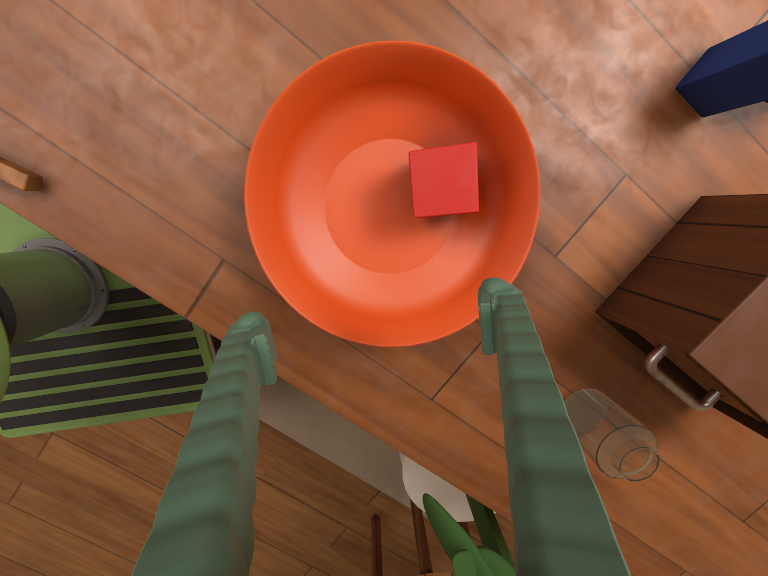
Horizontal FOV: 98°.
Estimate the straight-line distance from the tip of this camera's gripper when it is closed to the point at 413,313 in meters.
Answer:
0.15

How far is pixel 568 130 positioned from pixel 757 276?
0.22m

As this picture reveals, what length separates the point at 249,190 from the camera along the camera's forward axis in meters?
0.30

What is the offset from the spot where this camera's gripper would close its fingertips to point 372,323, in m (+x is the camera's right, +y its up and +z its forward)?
(-0.007, -0.016, 0.135)

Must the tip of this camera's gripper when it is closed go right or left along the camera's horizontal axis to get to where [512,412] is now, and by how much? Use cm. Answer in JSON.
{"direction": "right", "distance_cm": 4.5}

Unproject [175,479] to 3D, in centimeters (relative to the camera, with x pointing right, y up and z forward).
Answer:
(-5.7, -5.2, 9.0)

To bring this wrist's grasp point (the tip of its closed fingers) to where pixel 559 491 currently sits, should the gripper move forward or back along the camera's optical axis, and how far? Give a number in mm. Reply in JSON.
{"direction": "back", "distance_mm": 162}

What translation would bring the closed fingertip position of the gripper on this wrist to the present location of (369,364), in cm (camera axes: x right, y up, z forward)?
(-1.3, -7.5, 19.4)

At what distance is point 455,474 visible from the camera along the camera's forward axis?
0.47 meters

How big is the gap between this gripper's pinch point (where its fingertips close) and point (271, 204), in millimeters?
184

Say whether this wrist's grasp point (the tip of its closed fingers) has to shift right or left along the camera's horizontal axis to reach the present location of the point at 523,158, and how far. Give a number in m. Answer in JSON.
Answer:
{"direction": "right", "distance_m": 0.139}

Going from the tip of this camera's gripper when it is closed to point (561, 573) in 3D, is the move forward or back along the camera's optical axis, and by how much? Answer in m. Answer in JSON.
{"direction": "back", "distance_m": 0.177}

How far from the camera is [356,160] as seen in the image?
36.2 cm

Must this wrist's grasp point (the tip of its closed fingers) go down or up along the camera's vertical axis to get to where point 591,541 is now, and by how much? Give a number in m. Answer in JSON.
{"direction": "down", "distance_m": 0.022}

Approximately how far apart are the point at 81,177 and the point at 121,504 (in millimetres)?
1691

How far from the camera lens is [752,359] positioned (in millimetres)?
301

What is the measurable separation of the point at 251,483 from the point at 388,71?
0.34 m

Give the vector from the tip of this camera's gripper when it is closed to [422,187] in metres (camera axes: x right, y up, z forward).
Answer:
(0.041, 0.115, 0.071)

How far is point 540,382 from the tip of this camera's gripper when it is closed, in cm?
13.5

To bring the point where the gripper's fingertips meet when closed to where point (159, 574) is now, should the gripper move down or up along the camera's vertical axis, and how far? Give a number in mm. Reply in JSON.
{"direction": "down", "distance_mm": 33}
